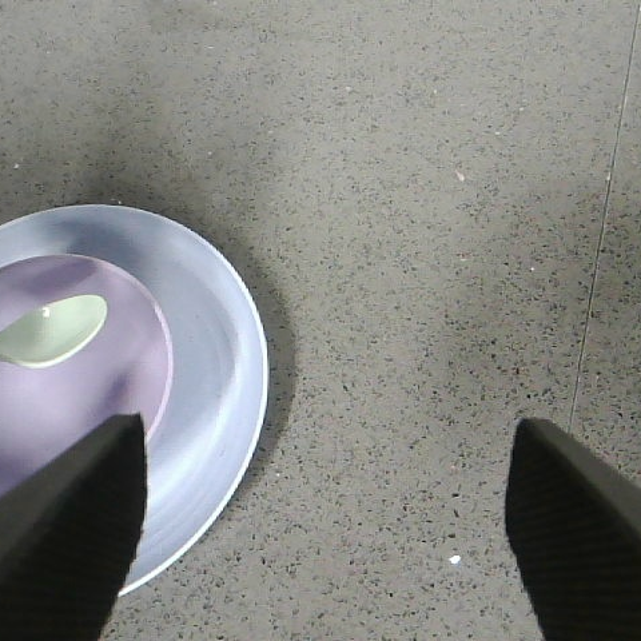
the plate at 219,375 approach depth from the fingertips: 9 inches
the plate at 219,375 left/right of gripper: Left
